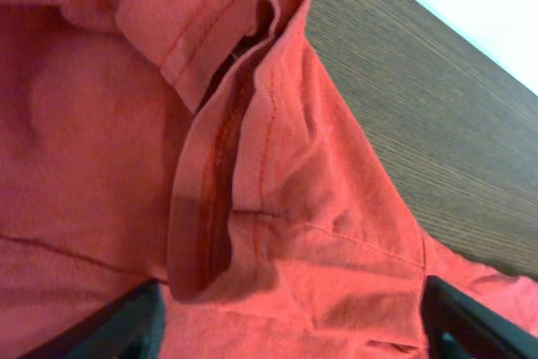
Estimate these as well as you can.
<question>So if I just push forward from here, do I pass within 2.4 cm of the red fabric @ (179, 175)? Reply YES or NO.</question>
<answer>NO</answer>
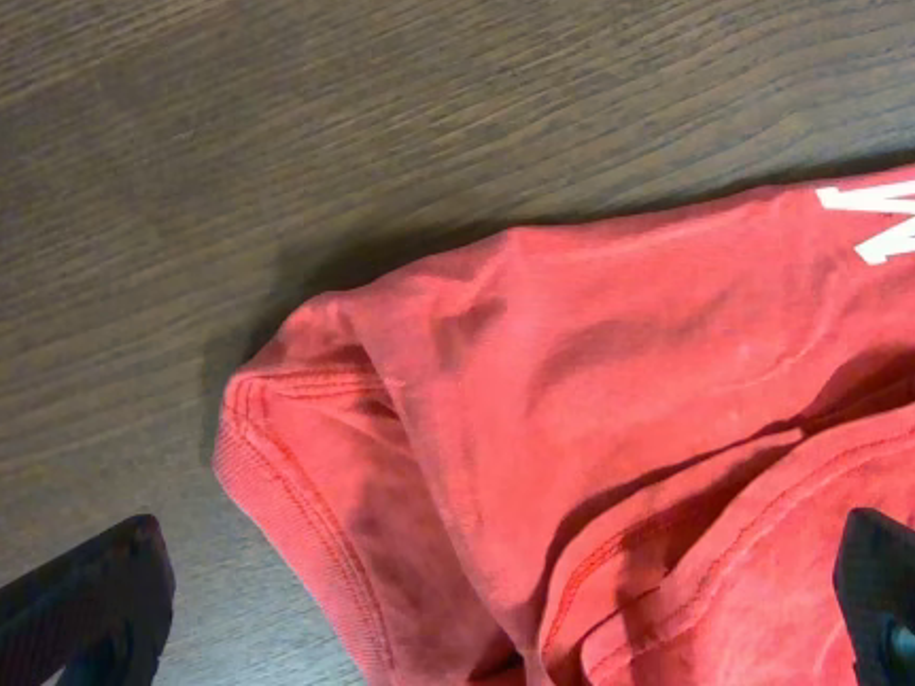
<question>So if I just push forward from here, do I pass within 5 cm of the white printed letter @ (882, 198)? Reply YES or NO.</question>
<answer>NO</answer>
